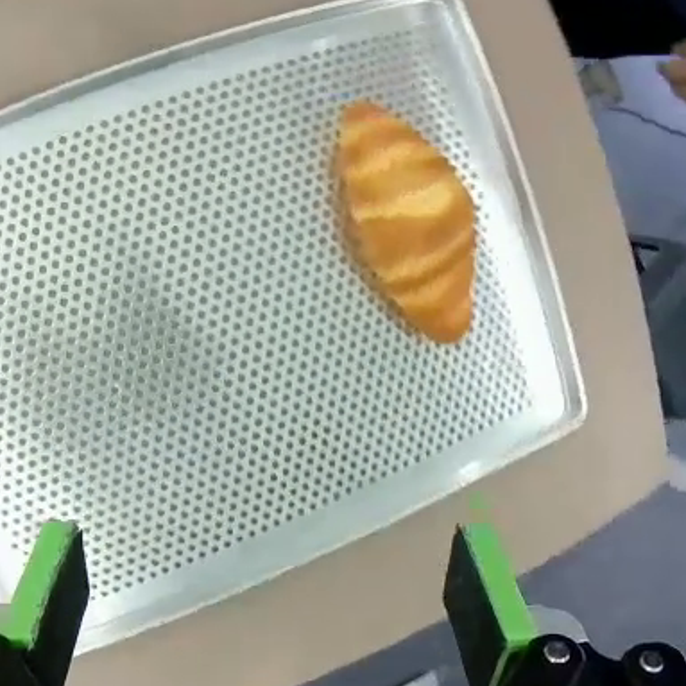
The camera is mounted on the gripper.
The estimated width of the golden croissant-shaped bread is 7.0 cm.
Physically, the golden croissant-shaped bread is about 13.3 cm in length.
The estimated depth of the perforated metal tray from the camera is 35.6 cm.
